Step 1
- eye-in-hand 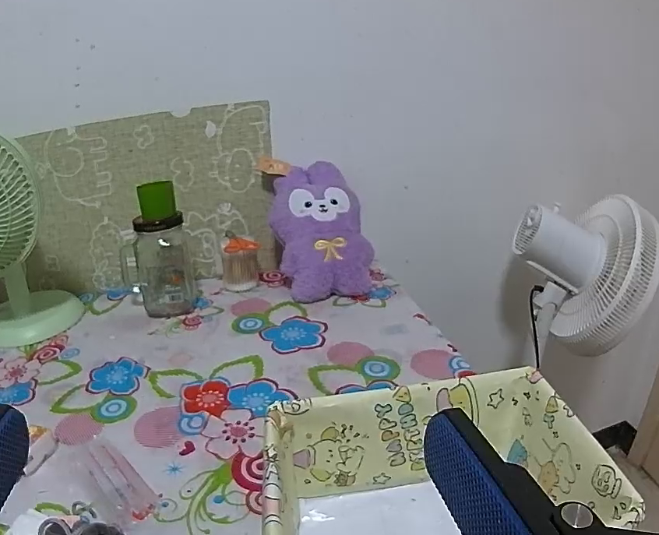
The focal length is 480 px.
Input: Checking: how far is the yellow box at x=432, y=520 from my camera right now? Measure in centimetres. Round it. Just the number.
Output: 30
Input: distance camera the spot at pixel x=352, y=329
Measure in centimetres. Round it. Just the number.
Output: 60
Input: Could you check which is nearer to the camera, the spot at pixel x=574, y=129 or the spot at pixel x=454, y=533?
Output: spot at pixel x=454, y=533
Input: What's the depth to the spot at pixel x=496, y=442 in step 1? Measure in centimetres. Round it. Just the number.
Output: 33
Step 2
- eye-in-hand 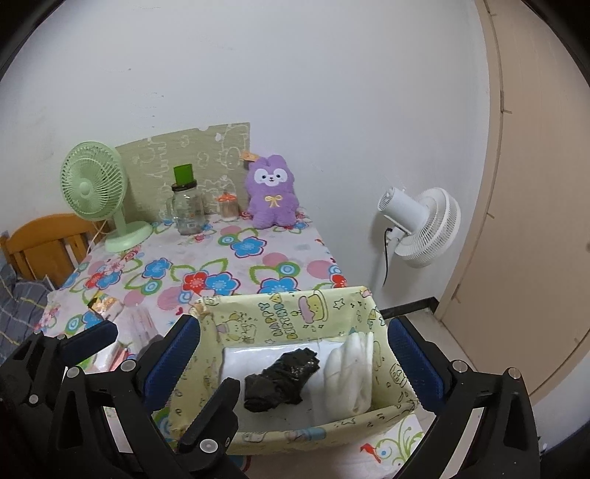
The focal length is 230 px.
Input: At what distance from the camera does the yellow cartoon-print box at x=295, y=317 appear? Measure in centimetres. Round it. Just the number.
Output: 25
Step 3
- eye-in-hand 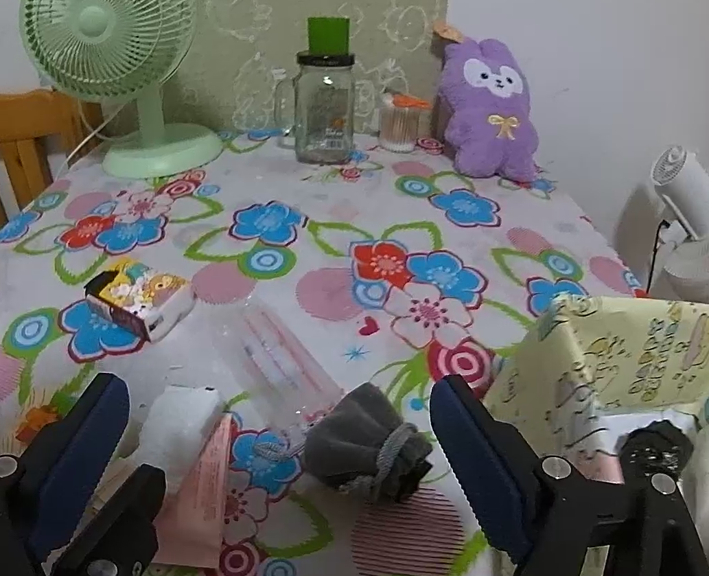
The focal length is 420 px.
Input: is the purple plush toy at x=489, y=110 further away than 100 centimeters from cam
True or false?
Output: false
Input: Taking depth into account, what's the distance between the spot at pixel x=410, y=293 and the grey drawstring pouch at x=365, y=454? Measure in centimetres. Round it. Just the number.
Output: 17
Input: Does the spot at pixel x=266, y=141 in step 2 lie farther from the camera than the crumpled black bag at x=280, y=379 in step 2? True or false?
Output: true
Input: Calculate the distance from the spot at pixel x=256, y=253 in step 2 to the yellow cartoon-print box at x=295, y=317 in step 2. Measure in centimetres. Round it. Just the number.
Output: 26
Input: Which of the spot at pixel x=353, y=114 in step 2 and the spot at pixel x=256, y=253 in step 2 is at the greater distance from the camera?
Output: spot at pixel x=353, y=114 in step 2
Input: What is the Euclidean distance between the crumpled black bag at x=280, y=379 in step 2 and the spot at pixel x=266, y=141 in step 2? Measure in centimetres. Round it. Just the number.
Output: 62
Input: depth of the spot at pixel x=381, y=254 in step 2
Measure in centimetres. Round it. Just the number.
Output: 93
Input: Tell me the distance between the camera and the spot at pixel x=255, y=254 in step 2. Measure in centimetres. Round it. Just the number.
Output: 49
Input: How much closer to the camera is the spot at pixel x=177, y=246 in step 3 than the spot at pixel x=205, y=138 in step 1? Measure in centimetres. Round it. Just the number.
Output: 36
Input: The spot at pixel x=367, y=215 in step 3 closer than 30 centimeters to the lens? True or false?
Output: false
